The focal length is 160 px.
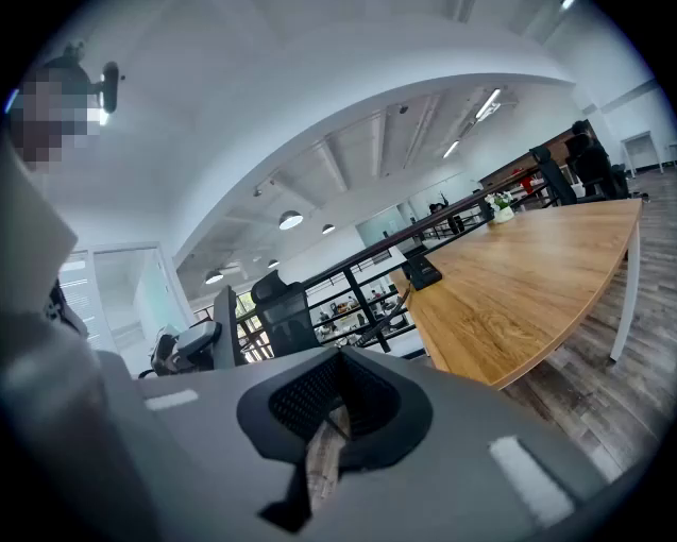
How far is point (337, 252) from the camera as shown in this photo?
19.885 ft

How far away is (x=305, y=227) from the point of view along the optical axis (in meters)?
6.05

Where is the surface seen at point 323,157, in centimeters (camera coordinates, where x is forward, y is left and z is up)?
(360.0, 38.7, 288.4)

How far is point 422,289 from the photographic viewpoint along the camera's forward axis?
0.59 m

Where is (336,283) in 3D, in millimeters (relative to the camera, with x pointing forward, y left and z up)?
(6159, 82, -470)

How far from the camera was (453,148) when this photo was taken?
152.46 inches

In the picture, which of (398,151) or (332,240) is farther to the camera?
(332,240)

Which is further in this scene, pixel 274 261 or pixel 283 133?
pixel 274 261

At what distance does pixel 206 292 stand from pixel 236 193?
4703mm

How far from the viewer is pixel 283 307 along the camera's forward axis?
108.2cm

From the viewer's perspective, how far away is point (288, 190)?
407.6 cm

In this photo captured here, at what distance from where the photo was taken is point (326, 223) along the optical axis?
598.6 centimetres

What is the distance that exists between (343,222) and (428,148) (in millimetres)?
3995

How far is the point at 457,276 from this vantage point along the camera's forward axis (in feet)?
1.71

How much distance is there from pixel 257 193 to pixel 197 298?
400.6 centimetres

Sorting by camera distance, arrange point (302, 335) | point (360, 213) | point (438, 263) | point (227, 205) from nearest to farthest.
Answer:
point (438, 263) < point (302, 335) < point (227, 205) < point (360, 213)

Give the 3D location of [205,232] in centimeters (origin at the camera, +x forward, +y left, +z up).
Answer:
(166.9, 167.0, 48.1)

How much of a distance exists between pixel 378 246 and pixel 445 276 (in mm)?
663

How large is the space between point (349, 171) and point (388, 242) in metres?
4.66

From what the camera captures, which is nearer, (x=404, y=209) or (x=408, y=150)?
(x=408, y=150)

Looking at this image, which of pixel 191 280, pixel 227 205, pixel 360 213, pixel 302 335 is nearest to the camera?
pixel 302 335

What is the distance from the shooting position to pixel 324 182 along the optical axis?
15.658 ft

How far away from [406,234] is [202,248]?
17.316 ft
